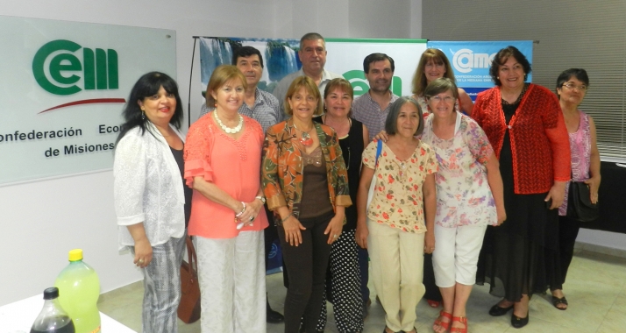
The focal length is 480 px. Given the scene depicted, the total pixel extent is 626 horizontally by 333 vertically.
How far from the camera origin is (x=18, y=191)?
2.98 metres

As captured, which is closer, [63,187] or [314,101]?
[314,101]

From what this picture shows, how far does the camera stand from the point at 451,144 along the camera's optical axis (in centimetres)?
259

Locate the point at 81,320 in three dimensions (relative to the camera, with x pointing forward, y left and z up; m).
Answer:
(1.29, 0.62, -0.41)

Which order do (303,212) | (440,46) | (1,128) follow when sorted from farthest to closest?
(440,46), (1,128), (303,212)

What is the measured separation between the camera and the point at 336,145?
2418 millimetres

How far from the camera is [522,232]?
282cm

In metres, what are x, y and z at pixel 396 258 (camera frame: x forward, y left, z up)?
(2.57, -0.45, -0.49)

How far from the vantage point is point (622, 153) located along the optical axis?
4278 millimetres

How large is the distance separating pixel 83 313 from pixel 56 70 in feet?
7.47

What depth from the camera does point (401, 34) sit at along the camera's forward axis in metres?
5.24

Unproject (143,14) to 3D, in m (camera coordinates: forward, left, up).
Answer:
(3.51, 1.24, 1.11)

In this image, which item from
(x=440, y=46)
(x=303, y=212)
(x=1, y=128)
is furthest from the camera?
(x=440, y=46)

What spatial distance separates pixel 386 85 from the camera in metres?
3.10

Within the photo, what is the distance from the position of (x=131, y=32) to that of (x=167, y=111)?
164cm

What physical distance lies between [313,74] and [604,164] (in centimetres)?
257

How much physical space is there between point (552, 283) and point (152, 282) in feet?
8.56

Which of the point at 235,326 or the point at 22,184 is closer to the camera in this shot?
the point at 235,326

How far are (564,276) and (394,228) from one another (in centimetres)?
162

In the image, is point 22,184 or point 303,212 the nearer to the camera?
point 303,212

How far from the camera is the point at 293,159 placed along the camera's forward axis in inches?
89.8

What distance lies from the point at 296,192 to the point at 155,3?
2164 mm

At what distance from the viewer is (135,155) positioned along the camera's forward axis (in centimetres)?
195
